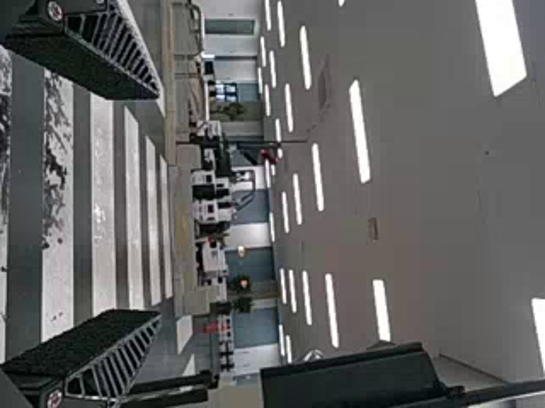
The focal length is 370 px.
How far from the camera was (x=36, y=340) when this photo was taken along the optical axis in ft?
6.90

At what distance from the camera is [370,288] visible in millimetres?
4526

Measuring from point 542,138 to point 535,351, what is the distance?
117.5 cm

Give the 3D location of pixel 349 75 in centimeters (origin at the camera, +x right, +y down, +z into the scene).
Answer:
(102.1, -169.0, 478.5)

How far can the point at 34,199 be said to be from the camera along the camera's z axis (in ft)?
7.16

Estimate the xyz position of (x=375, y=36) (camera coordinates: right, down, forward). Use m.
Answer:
(1.116, -1.816, 3.912)

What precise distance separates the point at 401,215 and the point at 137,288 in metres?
2.89

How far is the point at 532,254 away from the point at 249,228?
11.20 m

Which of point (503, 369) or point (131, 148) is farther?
point (131, 148)

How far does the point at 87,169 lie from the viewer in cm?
295.8

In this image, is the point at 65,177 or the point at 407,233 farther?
the point at 407,233

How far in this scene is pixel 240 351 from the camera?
1279.7cm

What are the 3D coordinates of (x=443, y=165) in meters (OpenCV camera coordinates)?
(1.318, -0.295, 2.759)

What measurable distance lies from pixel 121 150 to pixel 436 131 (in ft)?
9.98

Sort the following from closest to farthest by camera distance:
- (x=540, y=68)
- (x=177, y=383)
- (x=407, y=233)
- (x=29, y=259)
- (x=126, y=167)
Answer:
(x=540, y=68) → (x=29, y=259) → (x=177, y=383) → (x=407, y=233) → (x=126, y=167)

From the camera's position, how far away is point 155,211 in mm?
5335

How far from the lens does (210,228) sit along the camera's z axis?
403.19 inches

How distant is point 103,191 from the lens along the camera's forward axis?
10.716 ft

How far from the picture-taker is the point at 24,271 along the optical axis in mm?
2034

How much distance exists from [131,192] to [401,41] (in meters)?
3.18

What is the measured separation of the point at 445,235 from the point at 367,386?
1.74 m

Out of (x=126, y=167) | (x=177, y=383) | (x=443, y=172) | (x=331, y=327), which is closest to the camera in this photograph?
(x=177, y=383)
